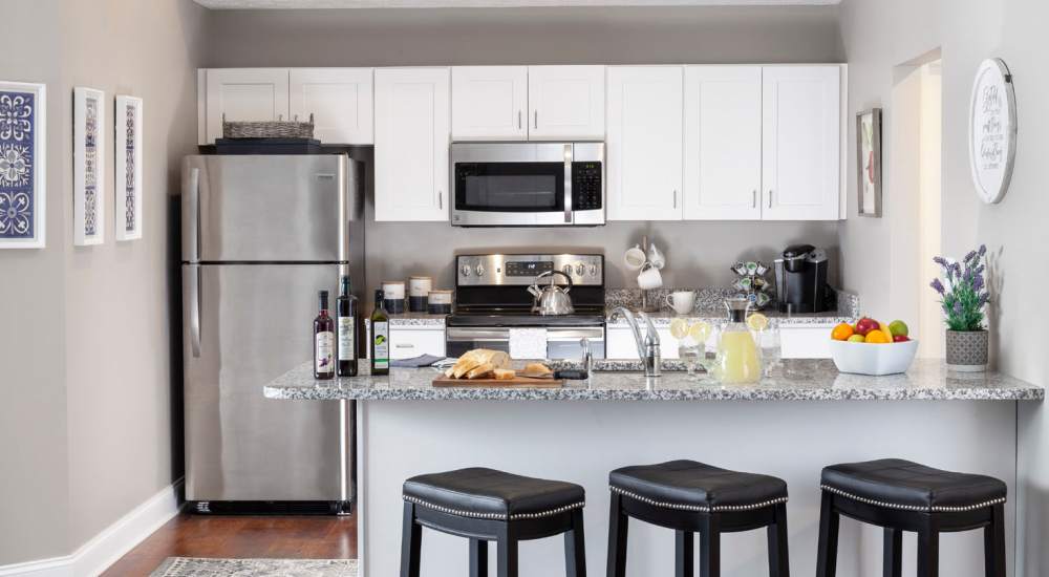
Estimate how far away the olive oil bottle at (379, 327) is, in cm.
317.0
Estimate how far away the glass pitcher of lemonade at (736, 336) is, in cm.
307.0
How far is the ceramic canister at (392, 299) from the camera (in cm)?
556.6
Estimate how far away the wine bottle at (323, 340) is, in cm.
314.3
